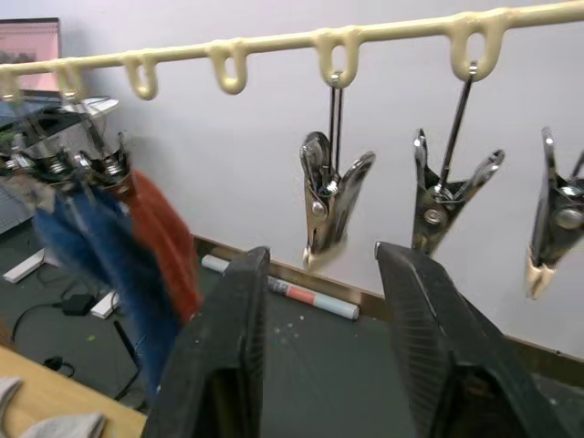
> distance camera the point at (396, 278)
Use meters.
Maybe 0.09 meters.
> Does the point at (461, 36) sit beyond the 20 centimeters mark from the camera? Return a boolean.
False
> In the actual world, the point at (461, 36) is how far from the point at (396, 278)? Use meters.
Looks like 0.07 meters.
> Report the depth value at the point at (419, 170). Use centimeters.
Approximately 16 centimeters.
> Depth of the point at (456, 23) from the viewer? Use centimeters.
Depth: 10 centimeters.
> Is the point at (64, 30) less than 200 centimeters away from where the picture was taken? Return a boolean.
True
